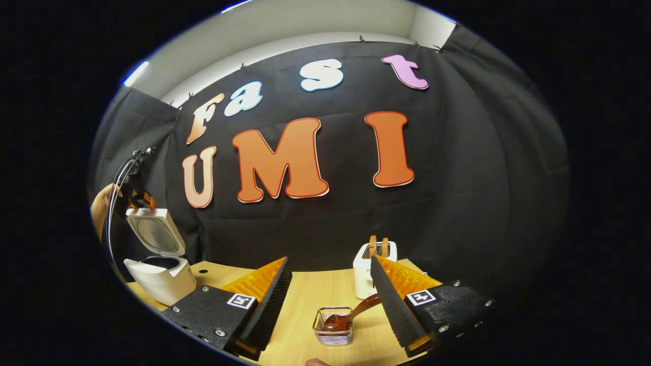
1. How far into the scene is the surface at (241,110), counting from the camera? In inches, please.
Its depth is about 24.4 in.
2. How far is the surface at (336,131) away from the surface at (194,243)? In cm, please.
approx 103.7 cm
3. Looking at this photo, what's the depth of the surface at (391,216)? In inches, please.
I'd say 22.7 in.
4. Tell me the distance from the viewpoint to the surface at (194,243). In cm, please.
Estimated at 67.3 cm.
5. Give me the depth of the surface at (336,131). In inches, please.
It's 22.8 in away.
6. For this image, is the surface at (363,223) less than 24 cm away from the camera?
no
